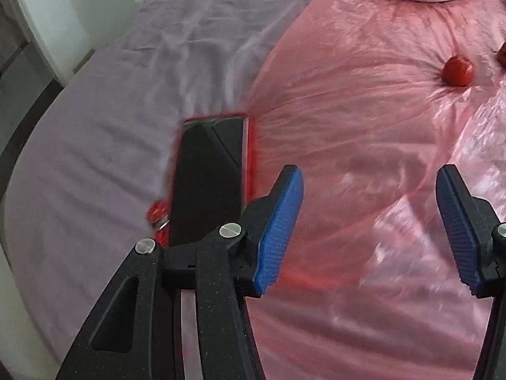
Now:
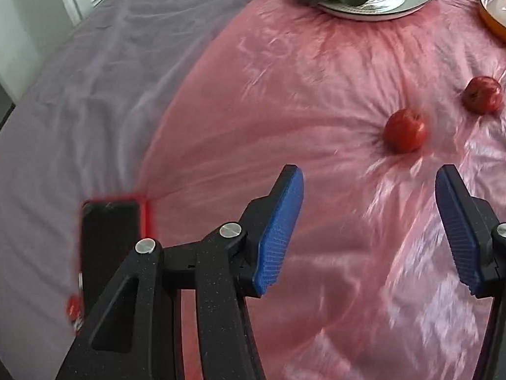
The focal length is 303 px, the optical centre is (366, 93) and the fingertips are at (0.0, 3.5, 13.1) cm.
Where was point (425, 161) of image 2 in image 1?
[472, 90]
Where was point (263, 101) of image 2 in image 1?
[355, 45]
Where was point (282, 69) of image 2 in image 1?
[368, 25]
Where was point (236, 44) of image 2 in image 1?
[329, 7]
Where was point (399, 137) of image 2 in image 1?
[454, 74]
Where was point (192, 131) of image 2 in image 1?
[297, 64]
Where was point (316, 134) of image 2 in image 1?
[394, 68]
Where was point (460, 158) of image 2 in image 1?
[496, 89]
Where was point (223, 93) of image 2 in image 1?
[322, 39]
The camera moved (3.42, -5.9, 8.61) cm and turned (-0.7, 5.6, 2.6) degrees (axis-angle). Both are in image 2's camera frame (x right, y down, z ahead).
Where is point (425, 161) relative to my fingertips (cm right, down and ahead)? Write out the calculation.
Match in image 1: (472, 90)
Lens distortion: small
With the camera's turn undone = (472, 90) rotated by (0.7, -5.6, -2.6) degrees = (439, 82)
Parallax in y = 82 - 161 = -79 px
Pixels from centre = 82 - 93 = -11 px
Depth = (focal length * move down - pixels from centre * move ahead) / parallax = (303 * (-5.9) - (-11) * 8.61) / (-79) = (-1787.7 - (-94.71)) / (-79) = -1692.99 / (-79) = 21.4 cm
Right of the camera ~ 4.3 cm
Down from the camera ~ 5.0 cm
From the fingertips = (right, down, depth) - fingertips = (4.3, 5.0, 21.4) - (0.0, 3.5, 13.1) = (4.3, 1.5, 8.3) cm
Between the fingers? no
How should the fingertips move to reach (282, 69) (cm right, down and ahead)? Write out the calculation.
Match in image 1: (368, 25)
Lens distortion: small
With the camera's turn undone = (368, 25) rotated by (0.7, -5.6, -2.6) degrees = (335, 21)
Parallax in x = 335 - 282 = 53 px
Pixels from centre = 335 - 366 = -31 px
Depth = (focal length * move right - pixels from centre * move ahead) / parallax = (303 * 3.42 - (-31) * 8.61) / 53 = (1036.26 - (-266.91)) / 53 = 1303.17 / 53 = 24.6 cm
Right of the camera ~ -7.0 cm
Down from the camera ~ -2.1 cm
From the fingertips = (right, down, depth) - fingertips = (-7.0, -2.1, 24.6) - (0.0, 3.5, 13.1) = (-7.0, -5.6, 11.5) cm
Between the fingers? no
